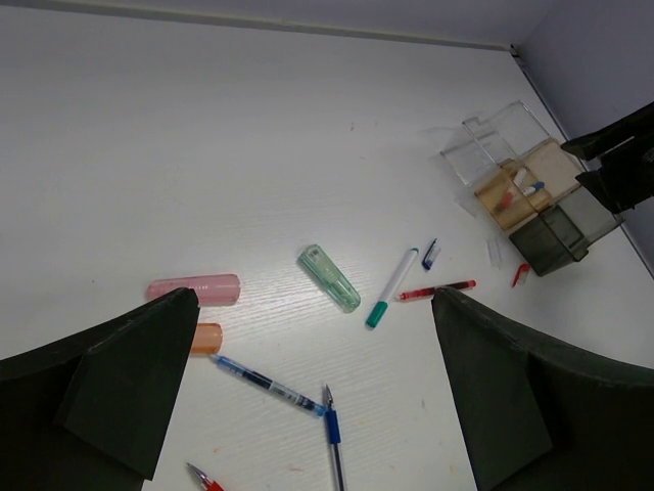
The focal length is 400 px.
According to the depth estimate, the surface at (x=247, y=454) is 13 in from the camera.
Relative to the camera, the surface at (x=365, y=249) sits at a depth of 19 in.
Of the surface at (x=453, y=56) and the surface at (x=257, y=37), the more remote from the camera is the surface at (x=453, y=56).
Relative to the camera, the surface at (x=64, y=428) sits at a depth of 3 in.
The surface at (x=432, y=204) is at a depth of 22 in.
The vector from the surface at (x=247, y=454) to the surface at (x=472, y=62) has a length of 30 in.
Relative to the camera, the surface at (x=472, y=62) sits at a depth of 30 in.
